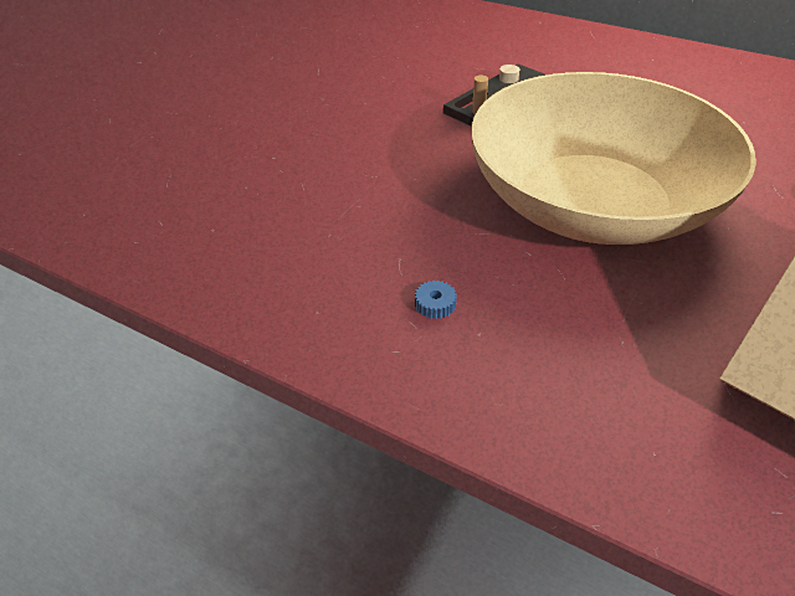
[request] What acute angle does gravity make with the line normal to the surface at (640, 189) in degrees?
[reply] 0°
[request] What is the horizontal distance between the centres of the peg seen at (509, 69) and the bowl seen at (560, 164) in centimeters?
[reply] 24 cm
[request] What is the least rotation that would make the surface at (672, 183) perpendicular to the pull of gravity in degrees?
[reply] 36°
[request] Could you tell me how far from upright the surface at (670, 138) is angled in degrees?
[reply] 42°
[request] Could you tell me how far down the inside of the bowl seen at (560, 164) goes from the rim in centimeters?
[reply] 7 cm
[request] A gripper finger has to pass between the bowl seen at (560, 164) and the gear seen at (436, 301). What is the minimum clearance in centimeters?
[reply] 9 cm
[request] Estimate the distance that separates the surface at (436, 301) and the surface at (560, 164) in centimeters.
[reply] 26 cm
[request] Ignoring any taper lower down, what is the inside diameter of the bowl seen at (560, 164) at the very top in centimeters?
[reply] 25 cm
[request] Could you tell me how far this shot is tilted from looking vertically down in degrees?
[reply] 45°
